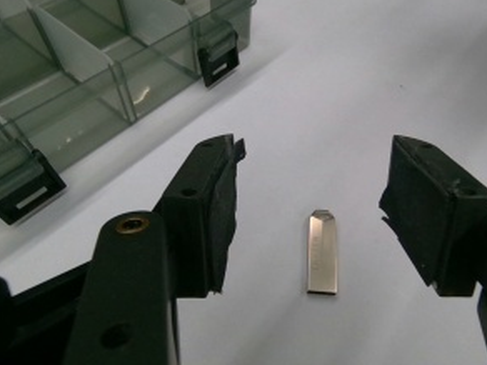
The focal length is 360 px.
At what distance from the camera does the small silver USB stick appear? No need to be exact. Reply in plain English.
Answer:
That's 159mm.
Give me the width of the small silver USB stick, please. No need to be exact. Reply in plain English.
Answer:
roughly 13mm
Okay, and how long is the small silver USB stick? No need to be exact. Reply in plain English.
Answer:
I'd guess 37mm.
